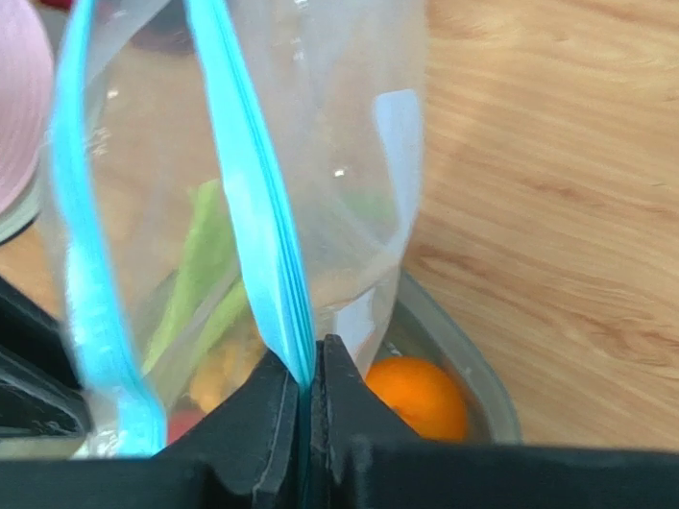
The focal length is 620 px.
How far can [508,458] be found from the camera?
34 millimetres

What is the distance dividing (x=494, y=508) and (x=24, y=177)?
59.1cm

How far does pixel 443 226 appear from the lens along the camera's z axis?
45.7 cm

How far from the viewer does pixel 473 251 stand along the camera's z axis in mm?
446

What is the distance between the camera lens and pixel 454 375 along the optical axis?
359 mm

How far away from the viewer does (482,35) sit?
19.47 inches

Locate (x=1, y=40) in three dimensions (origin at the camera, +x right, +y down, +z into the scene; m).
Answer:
(-0.286, -0.181, 0.512)

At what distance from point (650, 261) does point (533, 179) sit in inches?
3.72

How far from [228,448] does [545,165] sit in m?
0.413

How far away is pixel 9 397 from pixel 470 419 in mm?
277

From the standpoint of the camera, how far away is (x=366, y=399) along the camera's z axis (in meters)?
0.101

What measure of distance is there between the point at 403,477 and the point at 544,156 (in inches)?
17.73

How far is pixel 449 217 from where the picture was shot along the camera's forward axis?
45.8 cm

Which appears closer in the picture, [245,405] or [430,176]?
[245,405]

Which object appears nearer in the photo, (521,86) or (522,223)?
(522,223)

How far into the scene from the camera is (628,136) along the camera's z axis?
0.442 meters

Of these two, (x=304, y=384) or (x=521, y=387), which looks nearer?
(x=304, y=384)

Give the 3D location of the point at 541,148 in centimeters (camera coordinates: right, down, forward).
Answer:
(14.4, -7.6, 45.5)

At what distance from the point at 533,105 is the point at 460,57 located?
7.1cm

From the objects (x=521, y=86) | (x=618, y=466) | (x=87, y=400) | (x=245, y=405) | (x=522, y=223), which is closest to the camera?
(x=618, y=466)

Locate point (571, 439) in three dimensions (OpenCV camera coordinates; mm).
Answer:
(146, 117, 394)

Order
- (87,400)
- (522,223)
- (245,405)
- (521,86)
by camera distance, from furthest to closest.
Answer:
1. (521,86)
2. (522,223)
3. (87,400)
4. (245,405)

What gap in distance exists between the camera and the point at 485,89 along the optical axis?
0.480 metres
